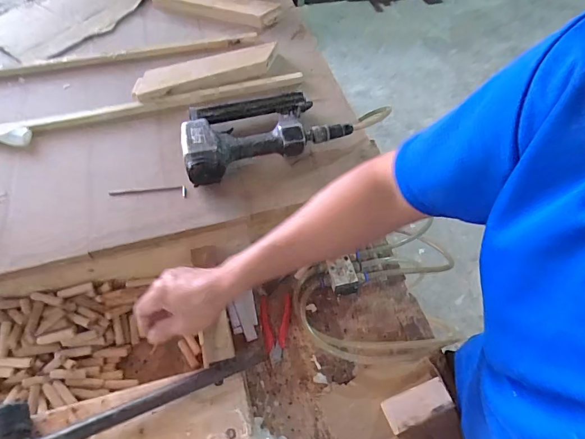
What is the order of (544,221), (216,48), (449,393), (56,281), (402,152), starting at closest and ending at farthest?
(544,221), (402,152), (449,393), (56,281), (216,48)

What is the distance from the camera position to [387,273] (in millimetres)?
660

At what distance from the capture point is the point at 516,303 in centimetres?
28.9

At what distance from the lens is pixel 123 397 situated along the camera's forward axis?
1.631 feet

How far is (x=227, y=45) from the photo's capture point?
83.6 cm

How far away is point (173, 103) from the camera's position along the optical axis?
72.3 cm

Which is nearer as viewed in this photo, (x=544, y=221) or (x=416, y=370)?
(x=544, y=221)

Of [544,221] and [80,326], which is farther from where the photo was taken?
[80,326]

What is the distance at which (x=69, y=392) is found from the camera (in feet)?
1.765

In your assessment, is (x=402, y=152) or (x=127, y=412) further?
(x=127, y=412)

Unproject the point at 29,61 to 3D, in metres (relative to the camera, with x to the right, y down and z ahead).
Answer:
(-0.572, -0.344, 0.851)

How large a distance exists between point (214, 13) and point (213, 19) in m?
0.015

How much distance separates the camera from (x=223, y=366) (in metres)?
0.508

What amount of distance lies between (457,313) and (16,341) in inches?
53.25

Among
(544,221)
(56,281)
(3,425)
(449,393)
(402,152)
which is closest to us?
(544,221)

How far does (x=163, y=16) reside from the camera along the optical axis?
914 millimetres

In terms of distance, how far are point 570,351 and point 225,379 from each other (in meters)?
0.395

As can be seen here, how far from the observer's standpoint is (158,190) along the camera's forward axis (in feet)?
2.049

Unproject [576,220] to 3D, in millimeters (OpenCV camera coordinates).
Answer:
(161, 1, 222)

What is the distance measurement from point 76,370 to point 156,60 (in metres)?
0.586

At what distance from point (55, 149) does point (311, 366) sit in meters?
0.565

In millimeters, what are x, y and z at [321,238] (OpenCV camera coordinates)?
(33, 22, 440)

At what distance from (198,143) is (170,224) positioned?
13.0cm
